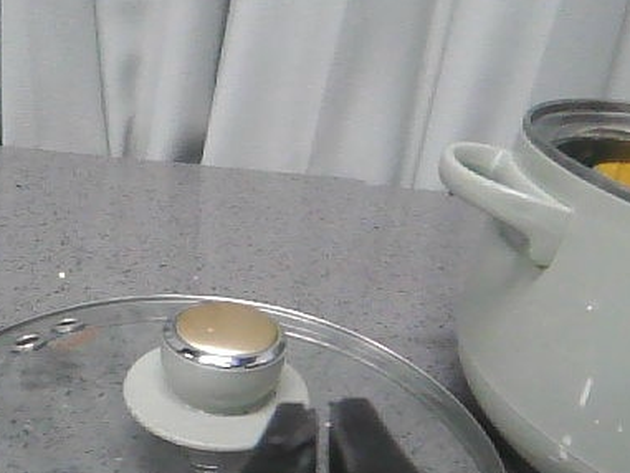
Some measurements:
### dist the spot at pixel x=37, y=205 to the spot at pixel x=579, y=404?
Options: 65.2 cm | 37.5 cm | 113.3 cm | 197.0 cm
37.5 cm

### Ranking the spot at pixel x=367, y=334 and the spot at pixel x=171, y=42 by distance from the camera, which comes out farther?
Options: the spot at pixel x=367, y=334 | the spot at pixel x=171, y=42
the spot at pixel x=171, y=42

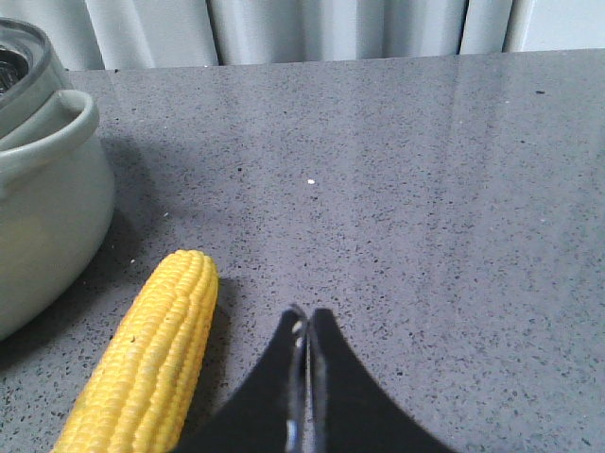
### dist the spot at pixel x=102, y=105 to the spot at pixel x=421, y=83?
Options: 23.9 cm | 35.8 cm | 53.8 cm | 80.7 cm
35.8 cm

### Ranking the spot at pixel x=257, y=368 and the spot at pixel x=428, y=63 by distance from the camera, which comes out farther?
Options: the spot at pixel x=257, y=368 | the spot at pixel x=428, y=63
the spot at pixel x=428, y=63

